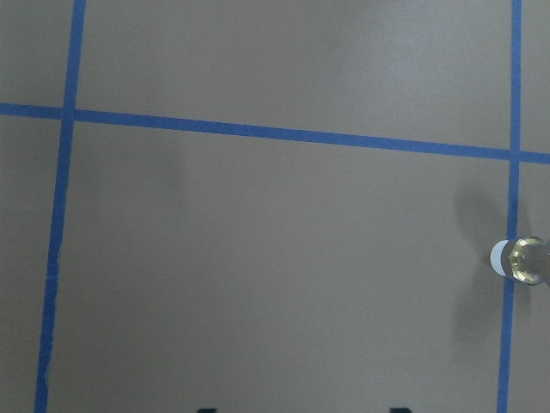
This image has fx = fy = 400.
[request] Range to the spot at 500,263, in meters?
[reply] 0.354 meters
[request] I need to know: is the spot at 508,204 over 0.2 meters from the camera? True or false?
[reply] True
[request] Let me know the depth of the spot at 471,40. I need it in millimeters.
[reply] 375 millimeters
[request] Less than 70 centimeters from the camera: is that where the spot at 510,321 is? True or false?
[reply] True
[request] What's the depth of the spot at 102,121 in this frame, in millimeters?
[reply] 341 millimeters
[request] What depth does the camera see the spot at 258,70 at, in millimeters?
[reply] 355 millimeters
